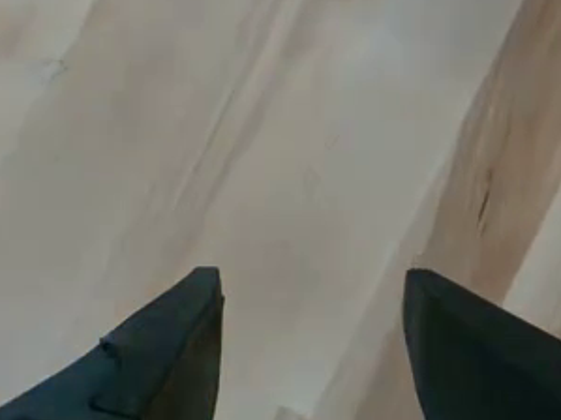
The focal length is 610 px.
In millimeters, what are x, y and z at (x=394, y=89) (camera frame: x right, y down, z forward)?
(40, -43, 215)

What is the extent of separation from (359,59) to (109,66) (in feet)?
0.282

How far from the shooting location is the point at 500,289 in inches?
8.69

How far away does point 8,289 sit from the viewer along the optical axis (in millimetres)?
199

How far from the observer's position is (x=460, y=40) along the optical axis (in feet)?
0.714

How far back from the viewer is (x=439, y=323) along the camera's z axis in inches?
3.46

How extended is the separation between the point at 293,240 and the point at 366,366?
0.168 ft

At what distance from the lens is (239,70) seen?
0.208m

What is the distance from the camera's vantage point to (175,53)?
20.5cm

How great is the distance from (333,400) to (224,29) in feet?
0.440

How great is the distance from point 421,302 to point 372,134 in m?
0.127

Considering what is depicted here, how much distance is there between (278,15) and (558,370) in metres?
0.167

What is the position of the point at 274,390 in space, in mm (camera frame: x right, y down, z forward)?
(-2, 62, 211)

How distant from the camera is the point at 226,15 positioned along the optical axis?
0.679 ft

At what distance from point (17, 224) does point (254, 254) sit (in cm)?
7.9

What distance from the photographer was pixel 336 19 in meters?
0.212

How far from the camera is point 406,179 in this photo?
21.6 cm

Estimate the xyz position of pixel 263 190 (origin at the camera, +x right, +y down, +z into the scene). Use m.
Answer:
(-0.006, -0.007, 0.210)
